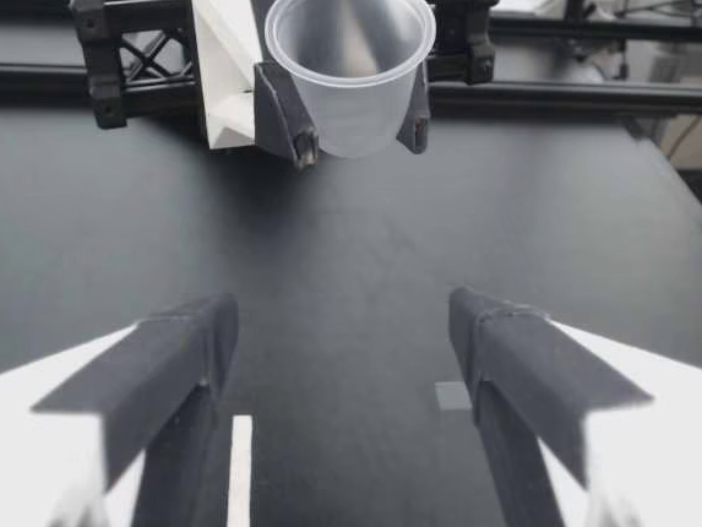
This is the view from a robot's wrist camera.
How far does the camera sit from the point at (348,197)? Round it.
20 inches.

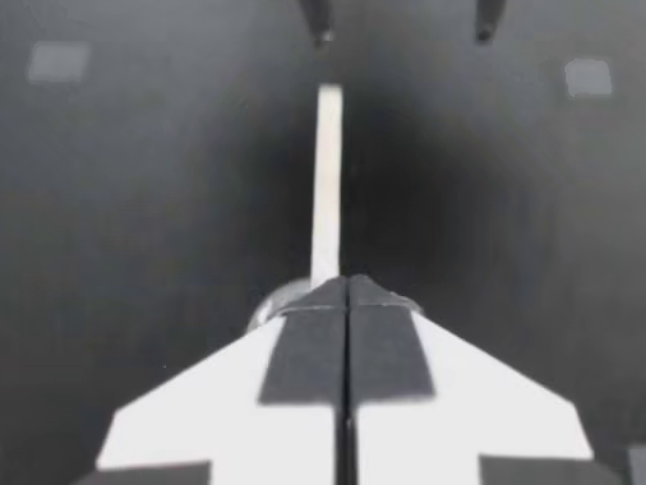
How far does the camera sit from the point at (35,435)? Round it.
10 inches.

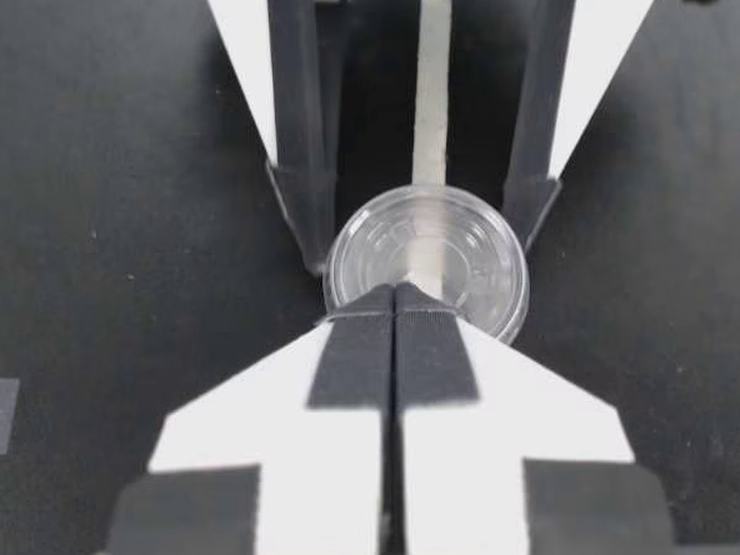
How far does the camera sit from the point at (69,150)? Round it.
9 inches.

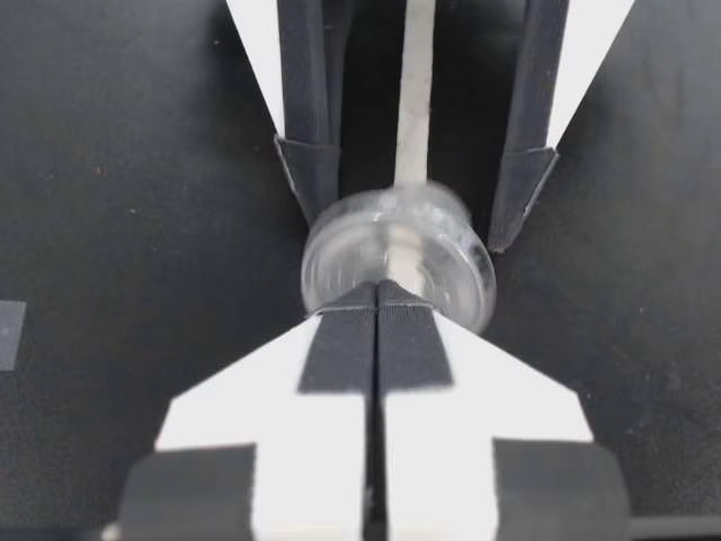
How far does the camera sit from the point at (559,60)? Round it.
6 inches.

